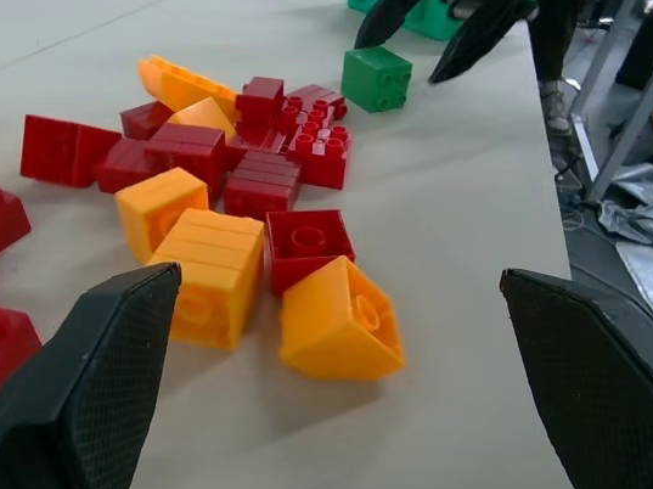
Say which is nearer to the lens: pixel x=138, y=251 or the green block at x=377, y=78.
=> Pixel x=138, y=251
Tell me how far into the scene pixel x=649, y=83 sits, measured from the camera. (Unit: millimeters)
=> 1252 mm
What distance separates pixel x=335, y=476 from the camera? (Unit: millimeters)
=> 128 mm
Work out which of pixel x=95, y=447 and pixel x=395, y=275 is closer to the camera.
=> Pixel x=95, y=447
